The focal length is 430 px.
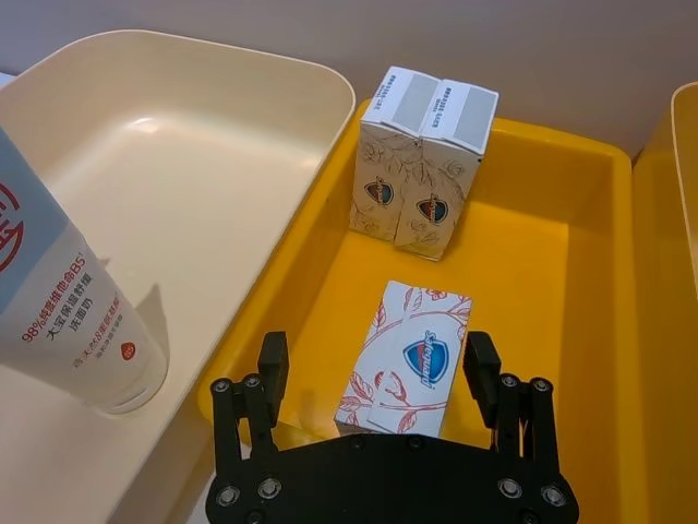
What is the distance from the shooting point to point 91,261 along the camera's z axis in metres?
0.194

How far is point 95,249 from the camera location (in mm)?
317

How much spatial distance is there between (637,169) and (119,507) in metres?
0.313

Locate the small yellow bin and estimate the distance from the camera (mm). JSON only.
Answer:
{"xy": [534, 273], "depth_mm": 301}

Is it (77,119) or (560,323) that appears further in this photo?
(77,119)

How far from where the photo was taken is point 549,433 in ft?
0.429

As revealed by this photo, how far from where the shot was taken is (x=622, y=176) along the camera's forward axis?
26.2cm

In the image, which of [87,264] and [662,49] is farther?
[662,49]

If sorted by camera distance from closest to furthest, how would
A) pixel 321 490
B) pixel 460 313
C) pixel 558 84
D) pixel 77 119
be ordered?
pixel 321 490, pixel 460 313, pixel 558 84, pixel 77 119

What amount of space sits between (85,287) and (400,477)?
161 millimetres

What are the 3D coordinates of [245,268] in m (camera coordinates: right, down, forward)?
(-0.075, 0.004, 0.308)

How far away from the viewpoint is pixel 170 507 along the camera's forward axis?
0.204 meters

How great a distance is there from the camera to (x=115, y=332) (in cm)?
20.9

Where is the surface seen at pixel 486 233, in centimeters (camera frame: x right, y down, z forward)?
(10.2, -2.2, 32.2)

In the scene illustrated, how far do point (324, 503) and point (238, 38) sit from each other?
0.338 metres

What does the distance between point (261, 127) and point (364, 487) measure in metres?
0.333

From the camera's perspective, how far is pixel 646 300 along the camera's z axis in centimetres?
19.7

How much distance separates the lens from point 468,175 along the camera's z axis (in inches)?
9.26
